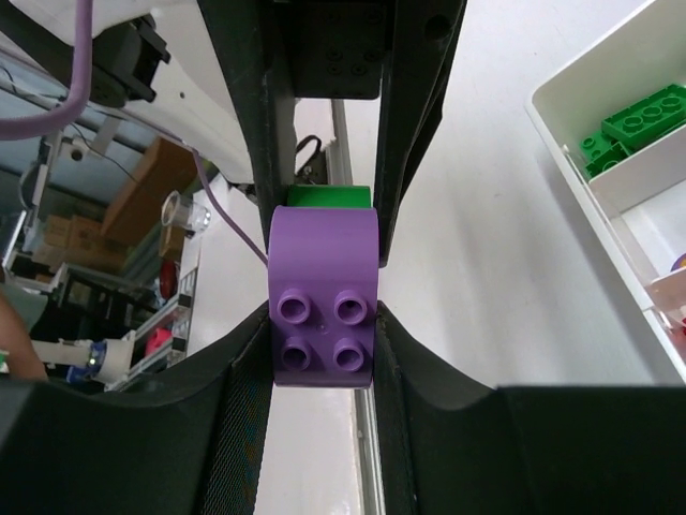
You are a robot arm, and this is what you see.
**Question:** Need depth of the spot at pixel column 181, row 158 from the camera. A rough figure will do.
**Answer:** 3.63 meters

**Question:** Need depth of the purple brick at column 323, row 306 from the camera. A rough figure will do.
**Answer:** 0.12 meters

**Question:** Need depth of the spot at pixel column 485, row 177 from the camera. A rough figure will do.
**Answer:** 0.47 meters

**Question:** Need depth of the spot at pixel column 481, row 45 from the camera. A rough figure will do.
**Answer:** 0.54 meters

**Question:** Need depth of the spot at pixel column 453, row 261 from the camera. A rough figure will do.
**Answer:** 0.46 meters

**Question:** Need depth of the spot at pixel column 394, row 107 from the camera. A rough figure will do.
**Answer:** 0.13 meters

